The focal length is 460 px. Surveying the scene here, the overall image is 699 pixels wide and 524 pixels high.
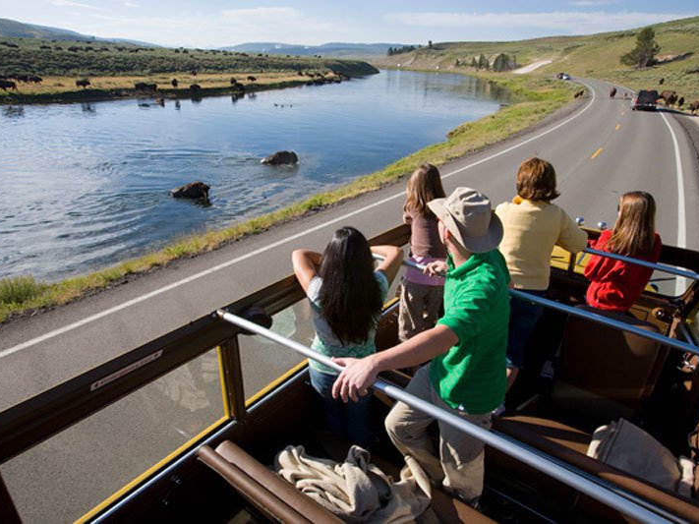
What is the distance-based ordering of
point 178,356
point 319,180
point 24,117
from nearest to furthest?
point 178,356 → point 319,180 → point 24,117

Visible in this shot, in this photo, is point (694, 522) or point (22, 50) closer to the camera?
point (694, 522)

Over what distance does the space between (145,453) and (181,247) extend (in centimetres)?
600

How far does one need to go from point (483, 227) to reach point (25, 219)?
16.9 meters

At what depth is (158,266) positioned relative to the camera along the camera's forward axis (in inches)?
346

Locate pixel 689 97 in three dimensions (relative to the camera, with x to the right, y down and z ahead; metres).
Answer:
(32.07, -15.48, 41.94)

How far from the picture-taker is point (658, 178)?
15.0 meters

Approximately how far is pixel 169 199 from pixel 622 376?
1667 centimetres

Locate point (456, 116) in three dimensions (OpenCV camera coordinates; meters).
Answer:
(9.69, -13.13, 40.80)

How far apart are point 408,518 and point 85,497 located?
121 inches

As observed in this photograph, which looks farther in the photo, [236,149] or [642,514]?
[236,149]

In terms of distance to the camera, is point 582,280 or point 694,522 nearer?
point 694,522

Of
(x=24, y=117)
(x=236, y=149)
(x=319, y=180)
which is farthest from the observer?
(x=24, y=117)

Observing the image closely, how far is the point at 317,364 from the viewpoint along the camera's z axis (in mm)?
2756

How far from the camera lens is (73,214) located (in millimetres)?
15313

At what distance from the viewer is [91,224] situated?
14426 mm

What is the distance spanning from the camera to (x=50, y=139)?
2662 centimetres

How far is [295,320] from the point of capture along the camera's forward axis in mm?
4092

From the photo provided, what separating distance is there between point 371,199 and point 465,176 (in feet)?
13.1

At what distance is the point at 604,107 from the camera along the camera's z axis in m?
35.7

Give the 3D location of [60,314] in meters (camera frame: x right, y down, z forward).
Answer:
(-4.41, 0.80, 7.11)

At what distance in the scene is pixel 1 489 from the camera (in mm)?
1736

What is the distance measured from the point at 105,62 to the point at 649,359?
85.4 metres
